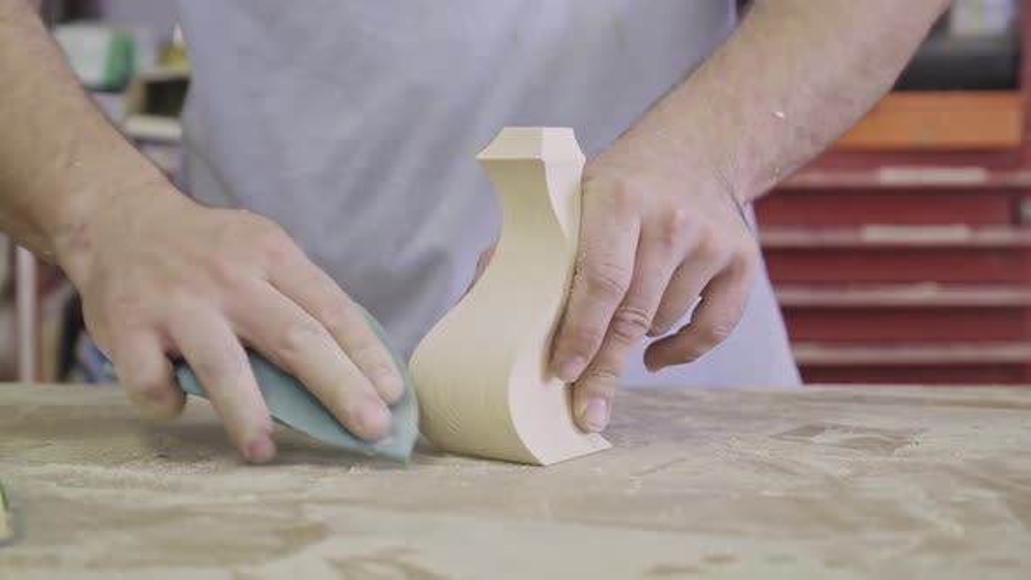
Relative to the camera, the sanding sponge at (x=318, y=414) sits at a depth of 95.3 cm.
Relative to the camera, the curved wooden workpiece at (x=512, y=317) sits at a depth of 97.6 cm.
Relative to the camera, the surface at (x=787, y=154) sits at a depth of 112.6 cm.
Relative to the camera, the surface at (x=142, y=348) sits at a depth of 96.7 cm.
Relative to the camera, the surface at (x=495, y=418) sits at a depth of 96.3 cm.
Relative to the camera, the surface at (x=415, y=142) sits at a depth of 124.2 cm.
